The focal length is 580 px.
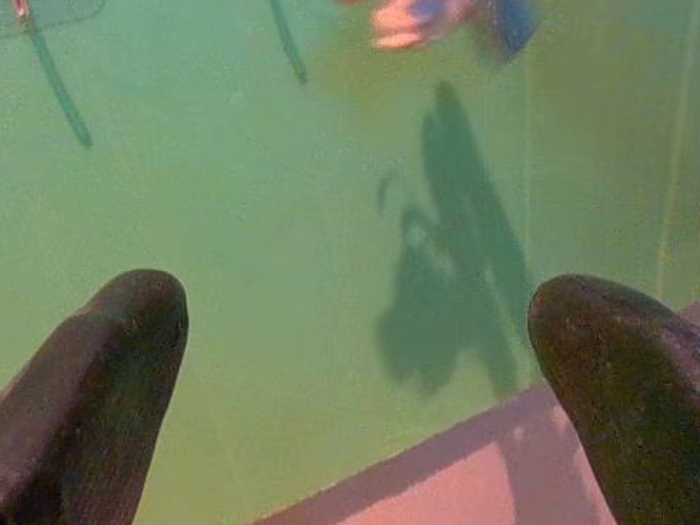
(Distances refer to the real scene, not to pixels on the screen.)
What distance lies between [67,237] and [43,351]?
0.170 meters

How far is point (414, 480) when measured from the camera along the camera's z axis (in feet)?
1.370

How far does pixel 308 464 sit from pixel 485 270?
0.156 meters

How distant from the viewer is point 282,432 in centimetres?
32.5

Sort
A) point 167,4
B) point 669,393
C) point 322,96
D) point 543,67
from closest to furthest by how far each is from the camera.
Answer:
point 669,393 → point 167,4 → point 322,96 → point 543,67

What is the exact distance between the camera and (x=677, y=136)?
354 millimetres

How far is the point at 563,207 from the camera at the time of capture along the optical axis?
0.340 meters

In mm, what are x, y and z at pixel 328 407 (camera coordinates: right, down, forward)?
(-13, 83, 332)

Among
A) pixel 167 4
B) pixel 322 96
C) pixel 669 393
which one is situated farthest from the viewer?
pixel 322 96

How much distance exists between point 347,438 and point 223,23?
0.811 ft

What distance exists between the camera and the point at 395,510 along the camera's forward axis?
16.82 inches

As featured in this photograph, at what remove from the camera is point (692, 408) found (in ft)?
0.222

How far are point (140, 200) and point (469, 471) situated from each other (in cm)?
33.6

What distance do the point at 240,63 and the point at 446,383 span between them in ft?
0.784

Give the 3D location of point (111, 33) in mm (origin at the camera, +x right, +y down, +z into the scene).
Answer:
(-84, -80, 197)

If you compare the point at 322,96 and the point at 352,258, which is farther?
the point at 352,258

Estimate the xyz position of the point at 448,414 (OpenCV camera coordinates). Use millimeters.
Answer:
(65, 102, 391)

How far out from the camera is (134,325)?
79mm

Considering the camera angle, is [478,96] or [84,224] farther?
[478,96]

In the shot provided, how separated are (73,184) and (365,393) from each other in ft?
0.658

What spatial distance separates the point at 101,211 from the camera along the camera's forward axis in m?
0.224

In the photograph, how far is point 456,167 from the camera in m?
0.292

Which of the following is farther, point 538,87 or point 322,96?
point 538,87
